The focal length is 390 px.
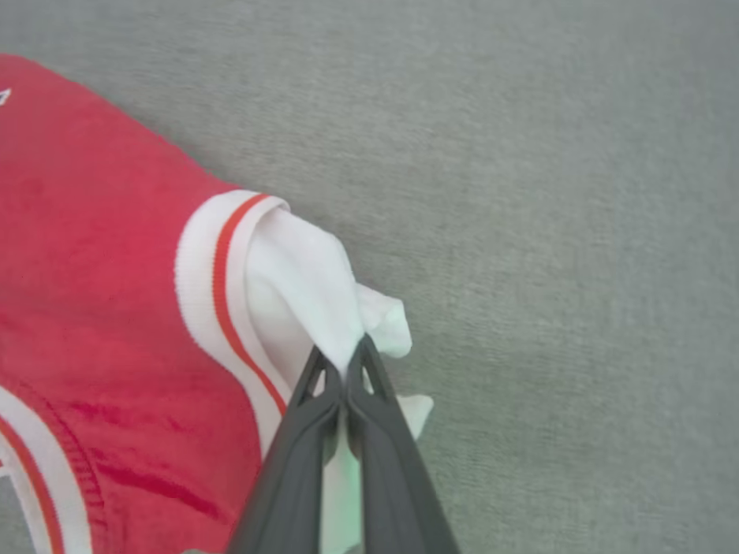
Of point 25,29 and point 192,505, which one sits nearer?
point 192,505

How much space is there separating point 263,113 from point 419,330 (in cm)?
13.3

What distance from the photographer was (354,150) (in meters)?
0.191

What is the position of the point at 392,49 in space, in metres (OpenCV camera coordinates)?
(0.013, -0.126, 0.216)

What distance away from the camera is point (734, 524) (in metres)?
0.157

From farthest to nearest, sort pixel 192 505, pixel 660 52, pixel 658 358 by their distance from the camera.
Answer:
pixel 660 52, pixel 658 358, pixel 192 505

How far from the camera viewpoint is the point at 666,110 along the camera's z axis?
0.221 meters

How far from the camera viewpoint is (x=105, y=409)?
0.138 meters

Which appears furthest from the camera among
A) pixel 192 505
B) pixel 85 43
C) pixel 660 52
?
pixel 660 52

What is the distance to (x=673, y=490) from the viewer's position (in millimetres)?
159

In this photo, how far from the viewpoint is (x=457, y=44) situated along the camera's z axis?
8.73 inches

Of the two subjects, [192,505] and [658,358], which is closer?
[192,505]

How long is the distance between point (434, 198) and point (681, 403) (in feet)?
0.440

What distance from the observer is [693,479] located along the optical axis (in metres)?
0.160

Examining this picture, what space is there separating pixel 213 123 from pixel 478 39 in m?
0.155

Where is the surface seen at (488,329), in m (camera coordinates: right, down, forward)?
(0.050, 0.022, 0.170)

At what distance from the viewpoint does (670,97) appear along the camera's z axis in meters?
0.225

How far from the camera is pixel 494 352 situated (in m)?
0.168

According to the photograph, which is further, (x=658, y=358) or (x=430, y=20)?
(x=430, y=20)

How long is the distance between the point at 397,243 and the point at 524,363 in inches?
2.90

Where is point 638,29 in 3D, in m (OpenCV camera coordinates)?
(0.163, -0.150, 0.244)

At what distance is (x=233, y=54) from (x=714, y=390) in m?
0.279

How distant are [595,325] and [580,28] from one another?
0.596 feet
